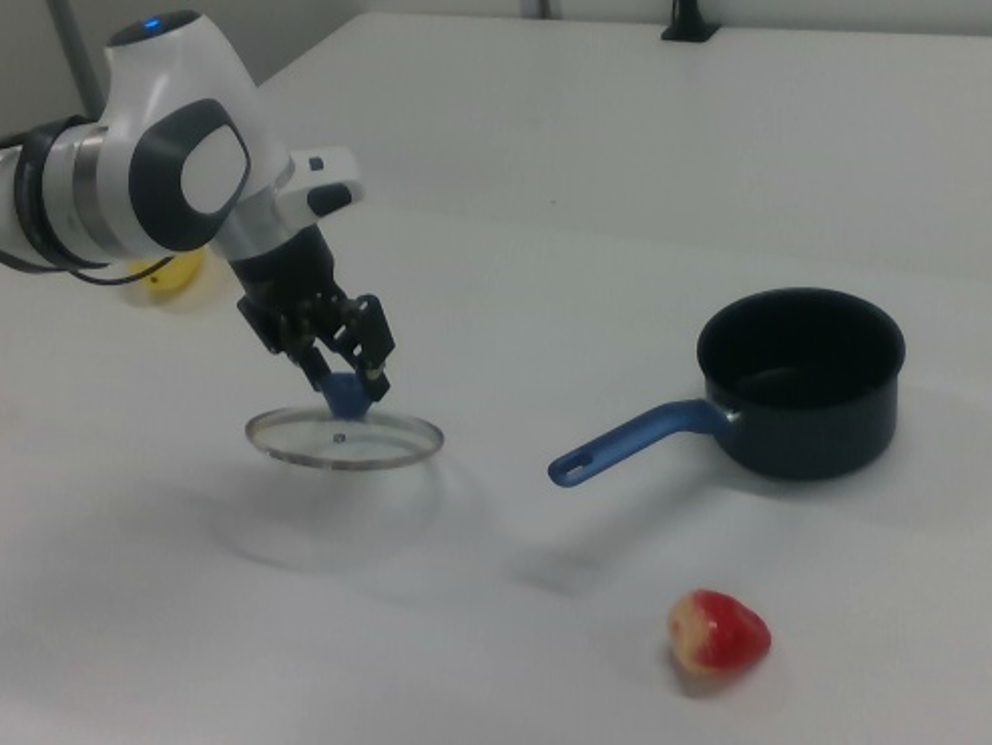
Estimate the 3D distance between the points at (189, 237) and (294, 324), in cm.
20.6
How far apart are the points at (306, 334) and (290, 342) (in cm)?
1.9
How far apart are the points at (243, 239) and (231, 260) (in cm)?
4.7
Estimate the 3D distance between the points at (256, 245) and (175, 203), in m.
0.12
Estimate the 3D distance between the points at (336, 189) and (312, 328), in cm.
12.7
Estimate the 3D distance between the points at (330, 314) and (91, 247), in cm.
21.0
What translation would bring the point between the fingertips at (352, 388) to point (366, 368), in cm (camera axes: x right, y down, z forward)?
1.8, -2.0, -4.7
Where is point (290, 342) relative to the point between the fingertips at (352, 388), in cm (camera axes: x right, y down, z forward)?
-4.8, -4.1, -3.4
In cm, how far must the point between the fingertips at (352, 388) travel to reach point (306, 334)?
7.3
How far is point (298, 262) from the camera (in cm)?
93.6
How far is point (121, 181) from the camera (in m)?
0.78
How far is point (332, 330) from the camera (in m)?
0.98
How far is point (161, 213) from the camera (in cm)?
78.9
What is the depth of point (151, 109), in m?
0.81
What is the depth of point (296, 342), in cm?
102.2
